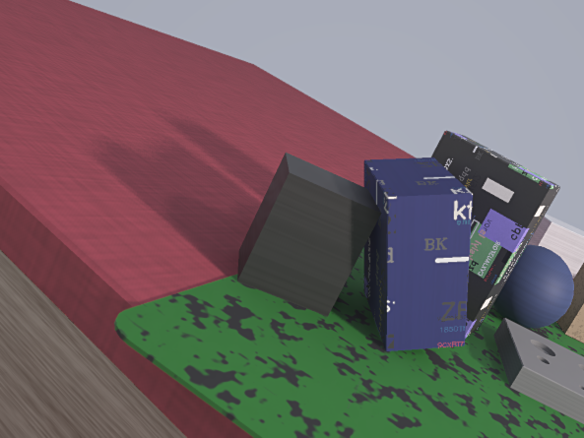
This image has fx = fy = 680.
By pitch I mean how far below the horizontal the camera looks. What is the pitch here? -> 16°
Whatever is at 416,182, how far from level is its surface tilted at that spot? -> 27°
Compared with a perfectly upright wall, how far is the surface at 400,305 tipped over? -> 0°
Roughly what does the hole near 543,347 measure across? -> 0.6 inches
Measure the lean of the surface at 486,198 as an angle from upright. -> 0°
